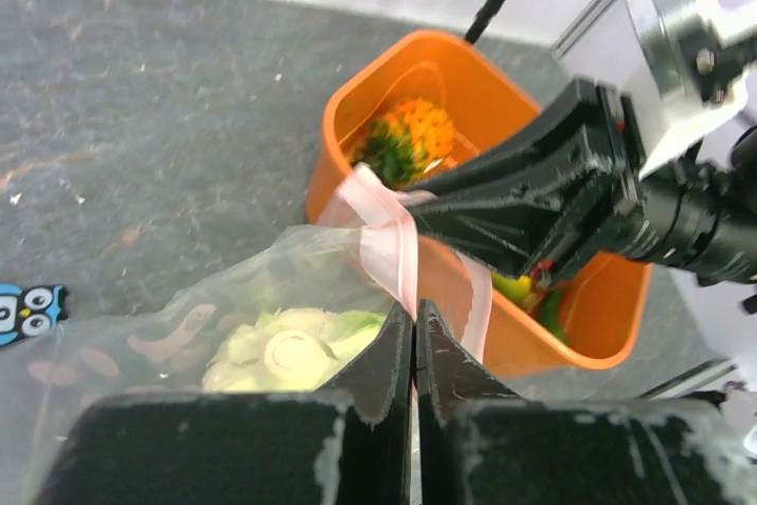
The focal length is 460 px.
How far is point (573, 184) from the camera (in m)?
0.212
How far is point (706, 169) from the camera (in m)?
0.230
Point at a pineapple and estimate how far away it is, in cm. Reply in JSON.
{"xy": [406, 147], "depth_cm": 51.4}
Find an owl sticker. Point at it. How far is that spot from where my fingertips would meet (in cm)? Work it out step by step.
Where the fingertips would meet: at (415, 311), depth: about 14.9 cm
Owl sticker: at (16, 312), depth: about 36.1 cm
Ahead = object depth - fingertip depth = 36.1 - 14.9 = 21.2 cm
Right of the fingertips: about -32.4 cm
Down from the fingertips: about 2.9 cm
Straight-line distance = sqrt(ahead^2 + right^2 + down^2) = sqrt(21.2^2 + (-32.4)^2 + 2.9^2) = 38.8 cm
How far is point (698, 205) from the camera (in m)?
0.225
